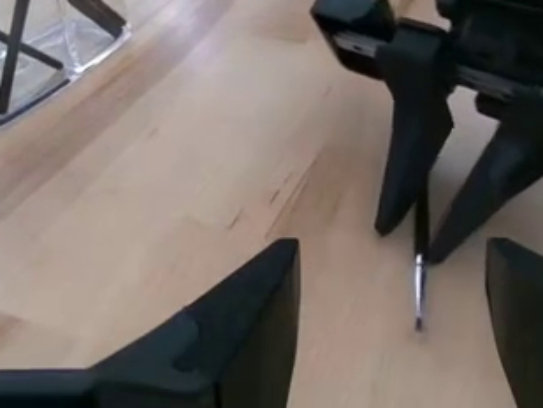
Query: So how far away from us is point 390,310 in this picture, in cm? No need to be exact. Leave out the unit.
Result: 22
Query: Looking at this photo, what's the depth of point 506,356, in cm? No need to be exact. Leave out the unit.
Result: 9
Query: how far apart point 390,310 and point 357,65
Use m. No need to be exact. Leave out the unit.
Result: 0.12
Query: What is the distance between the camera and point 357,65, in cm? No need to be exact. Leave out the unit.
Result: 27
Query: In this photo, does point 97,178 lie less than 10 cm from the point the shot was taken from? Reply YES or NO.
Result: NO
